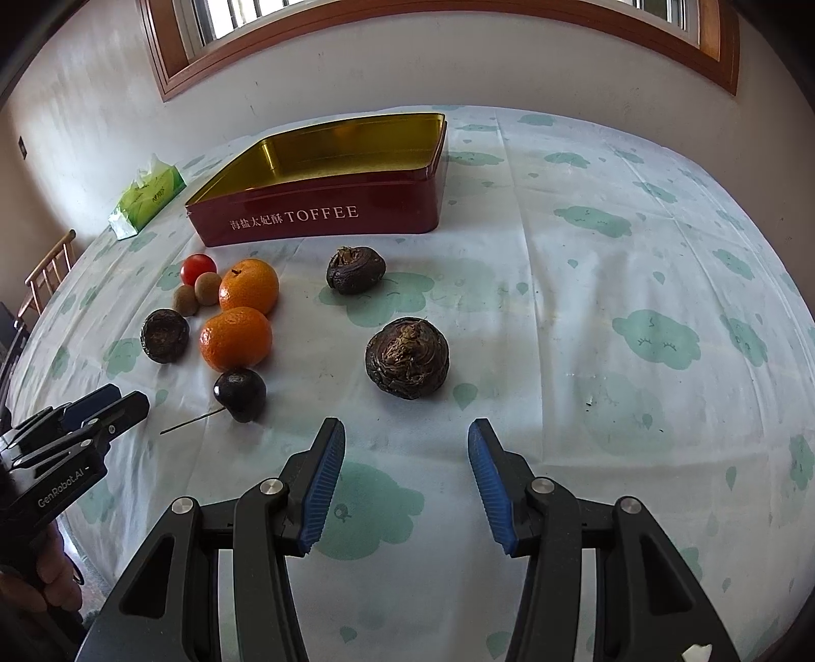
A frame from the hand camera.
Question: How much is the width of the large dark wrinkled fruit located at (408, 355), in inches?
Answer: 1.5 in

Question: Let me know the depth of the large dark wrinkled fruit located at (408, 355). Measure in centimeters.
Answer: 13.4 cm

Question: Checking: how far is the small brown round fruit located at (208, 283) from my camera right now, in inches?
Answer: 7.6 in

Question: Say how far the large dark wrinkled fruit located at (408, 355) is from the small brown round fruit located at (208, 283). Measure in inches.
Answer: 6.5 in

